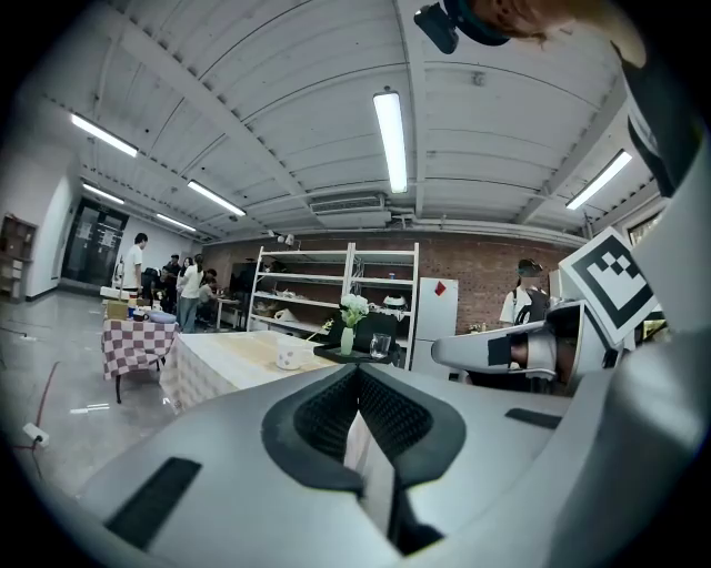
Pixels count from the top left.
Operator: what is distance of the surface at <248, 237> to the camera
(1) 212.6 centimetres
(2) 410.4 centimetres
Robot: (2)
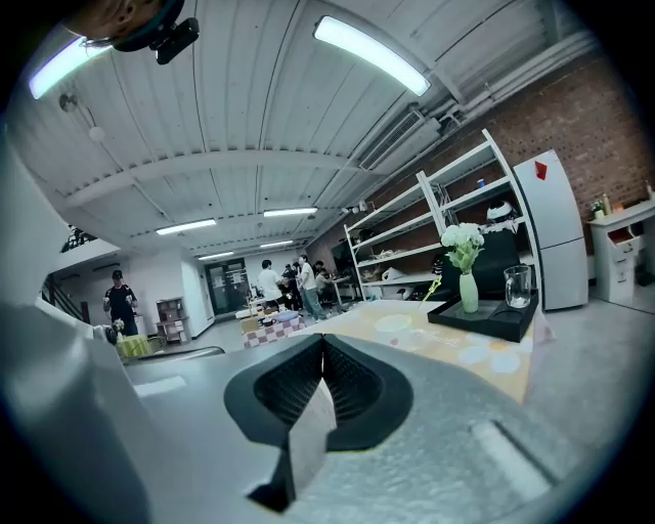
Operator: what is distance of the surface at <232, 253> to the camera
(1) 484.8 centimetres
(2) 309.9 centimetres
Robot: (1)
